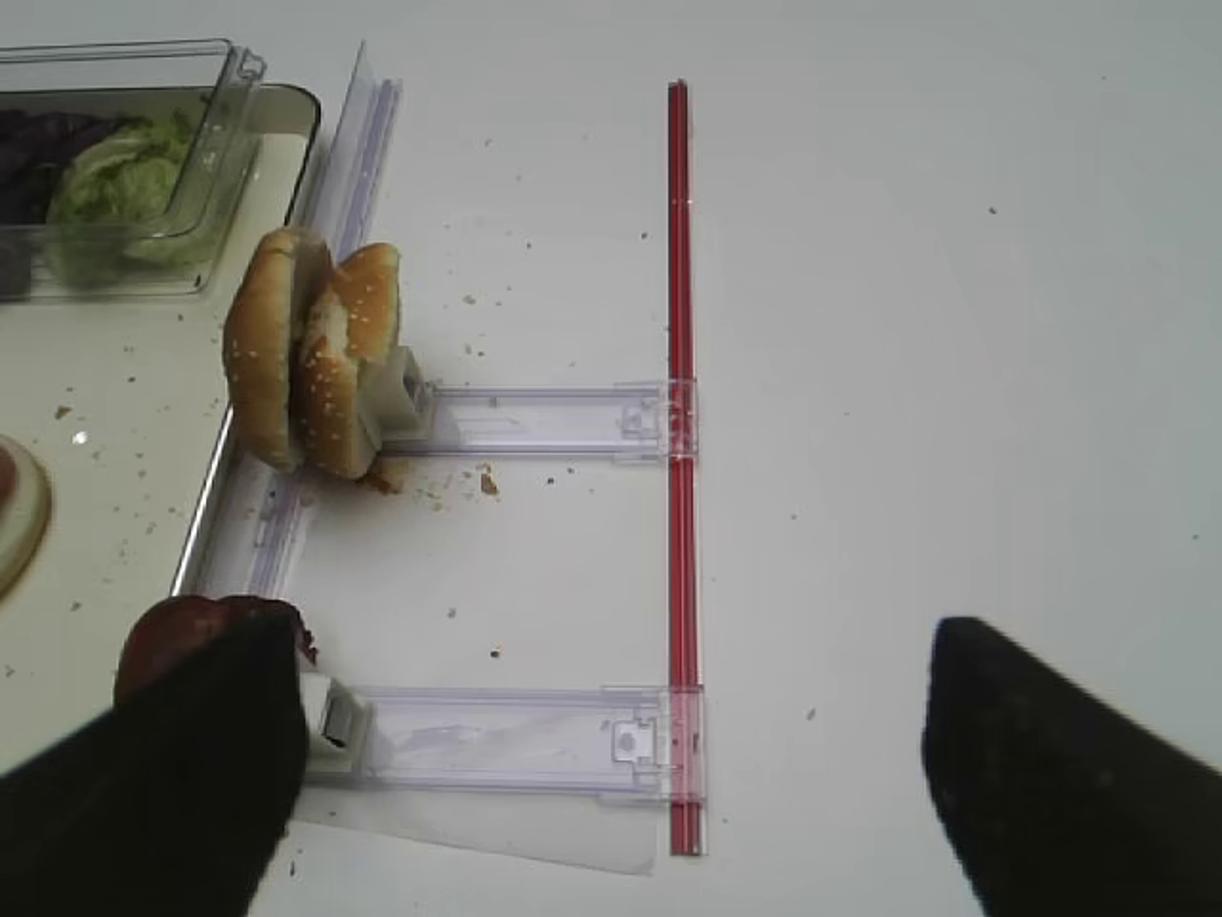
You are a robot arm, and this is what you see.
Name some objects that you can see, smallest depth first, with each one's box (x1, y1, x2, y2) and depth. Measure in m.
1. red plastic strip: [668, 80, 705, 856]; 0.310 m
2. sesame burger bun: [223, 227, 332, 472]; 0.319 m
3. clear plastic holder: [307, 688, 705, 804]; 0.325 m
4. sesame burger bun: [294, 243, 401, 480]; 0.328 m
5. round sliced food: [0, 436, 50, 596]; 0.377 m
6. clear plastic holder: [382, 380, 697, 462]; 0.400 m
7. white tray: [0, 86, 321, 770]; 0.414 m
8. green lettuce: [44, 113, 193, 287]; 0.462 m
9. clear plastic container: [0, 40, 265, 300]; 0.465 m
10. clear plastic holder: [306, 42, 401, 260]; 0.475 m

